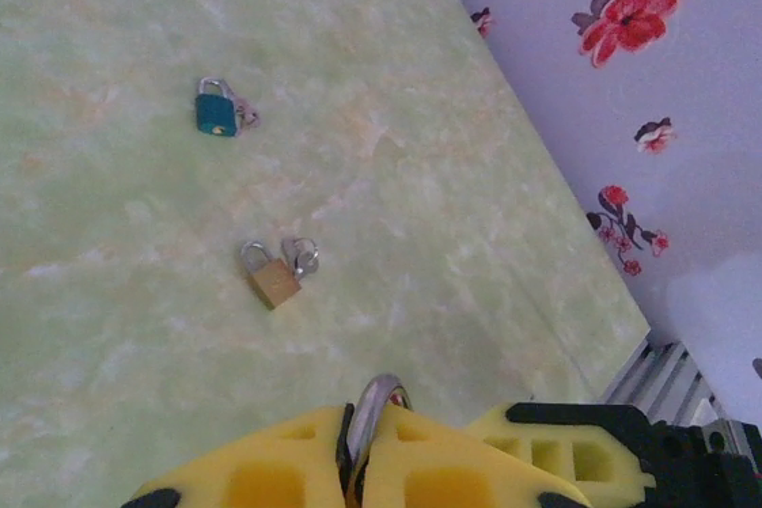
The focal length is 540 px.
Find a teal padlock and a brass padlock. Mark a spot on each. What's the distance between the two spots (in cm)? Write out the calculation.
Teal padlock: at (216, 107), depth ~ 34.8 cm
Brass padlock: at (273, 280), depth ~ 31.9 cm
Gap across the image ~ 11.8 cm
Depth gap = 34.8 - 31.9 = 2.9 cm
Total distance = sqrt(gap across the image**2 + depth gap**2) = sqrt(11.8**2 + 2.9**2) = 12.2 cm
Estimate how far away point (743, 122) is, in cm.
56.6
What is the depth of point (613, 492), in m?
0.14
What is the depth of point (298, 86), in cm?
42.1
